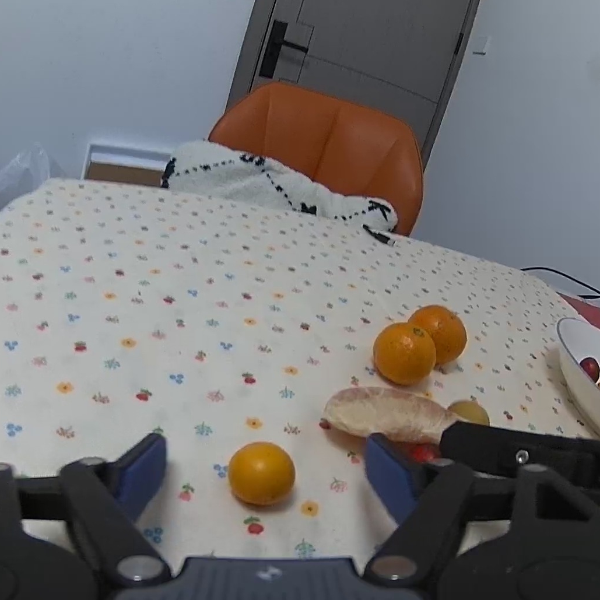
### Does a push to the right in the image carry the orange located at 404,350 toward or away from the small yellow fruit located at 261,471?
away from

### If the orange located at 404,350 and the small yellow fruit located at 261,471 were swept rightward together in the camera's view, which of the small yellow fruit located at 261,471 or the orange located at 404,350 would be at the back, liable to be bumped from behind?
the small yellow fruit

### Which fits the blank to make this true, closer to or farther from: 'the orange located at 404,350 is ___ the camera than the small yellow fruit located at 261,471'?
farther from

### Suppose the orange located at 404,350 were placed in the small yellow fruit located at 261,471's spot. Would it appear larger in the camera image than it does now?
yes

